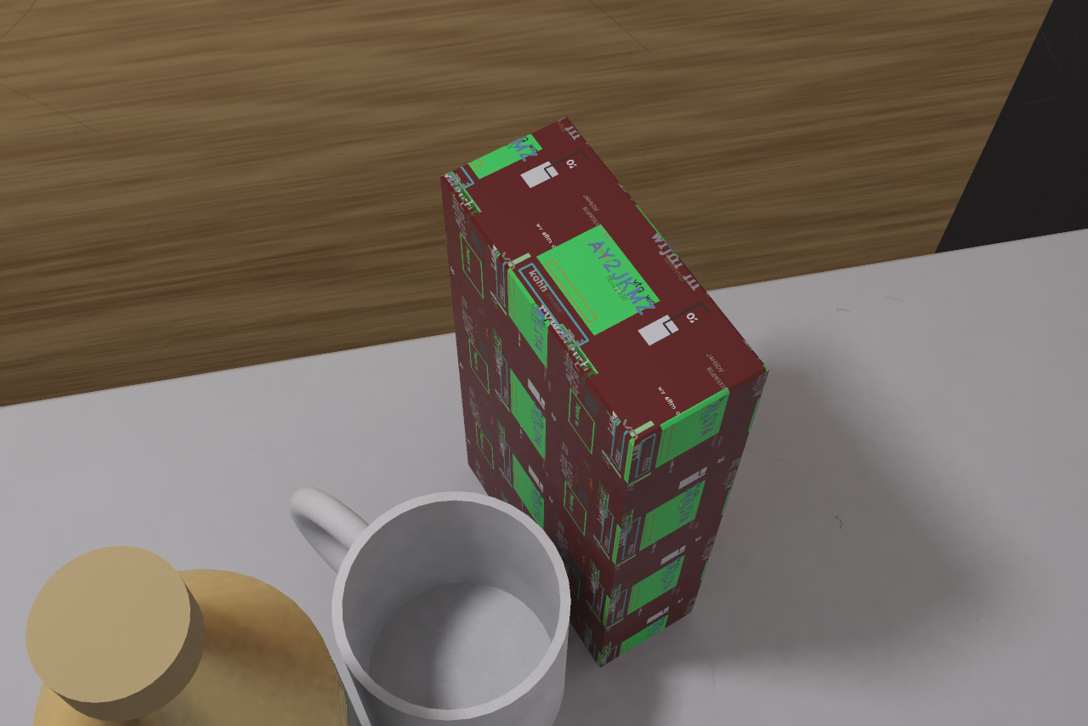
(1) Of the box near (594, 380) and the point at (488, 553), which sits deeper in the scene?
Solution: My answer is the point at (488, 553).
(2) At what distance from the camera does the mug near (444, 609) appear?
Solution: 17.9 in, roughly.
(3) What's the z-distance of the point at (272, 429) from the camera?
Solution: Looks like 19.5 in.
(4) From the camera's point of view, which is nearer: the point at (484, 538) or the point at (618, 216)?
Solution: Closer: the point at (618, 216)
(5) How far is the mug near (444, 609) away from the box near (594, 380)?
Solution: The distance is about 6.9 in.
